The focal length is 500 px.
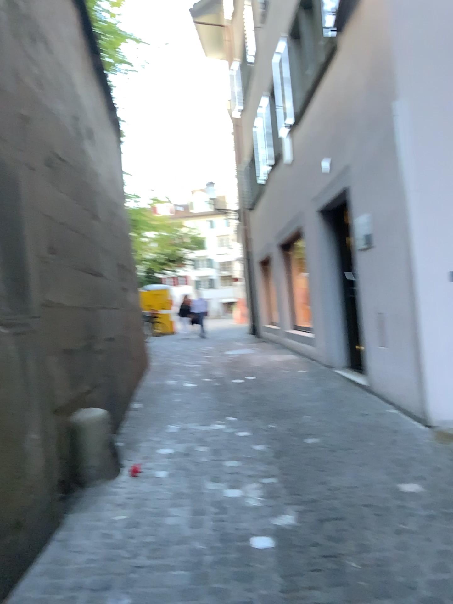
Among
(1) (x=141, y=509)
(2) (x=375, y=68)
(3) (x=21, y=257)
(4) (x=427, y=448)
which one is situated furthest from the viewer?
(2) (x=375, y=68)

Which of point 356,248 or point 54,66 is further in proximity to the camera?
point 356,248

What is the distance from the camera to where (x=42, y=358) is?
2490 millimetres

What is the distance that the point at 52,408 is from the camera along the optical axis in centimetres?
255

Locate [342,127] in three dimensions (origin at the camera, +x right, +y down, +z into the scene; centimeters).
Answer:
(103, -148, 444)

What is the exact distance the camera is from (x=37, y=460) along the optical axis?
2330 millimetres

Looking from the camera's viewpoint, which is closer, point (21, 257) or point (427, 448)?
point (21, 257)

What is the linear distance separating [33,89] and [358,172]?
8.39ft

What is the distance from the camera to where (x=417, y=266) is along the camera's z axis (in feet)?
13.1

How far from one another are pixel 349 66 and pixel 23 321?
332 centimetres

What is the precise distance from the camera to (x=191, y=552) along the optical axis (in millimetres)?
2346

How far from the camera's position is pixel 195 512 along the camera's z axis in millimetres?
2762

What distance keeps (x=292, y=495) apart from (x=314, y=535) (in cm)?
48

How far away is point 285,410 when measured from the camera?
185 inches

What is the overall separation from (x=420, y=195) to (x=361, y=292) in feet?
2.90

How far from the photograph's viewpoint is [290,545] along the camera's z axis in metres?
2.33

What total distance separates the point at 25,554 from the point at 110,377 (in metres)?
1.81

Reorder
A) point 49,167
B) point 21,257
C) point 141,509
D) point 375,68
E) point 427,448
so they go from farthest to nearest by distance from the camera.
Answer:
1. point 375,68
2. point 427,448
3. point 49,167
4. point 141,509
5. point 21,257

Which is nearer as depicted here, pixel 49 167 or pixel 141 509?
pixel 141 509

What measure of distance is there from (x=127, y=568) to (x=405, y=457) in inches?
77.3

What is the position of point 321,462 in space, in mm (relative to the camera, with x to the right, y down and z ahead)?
(630, 1103, 3326)

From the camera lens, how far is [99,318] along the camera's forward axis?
3838 mm

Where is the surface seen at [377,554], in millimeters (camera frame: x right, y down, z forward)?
(662, 1128, 2193)
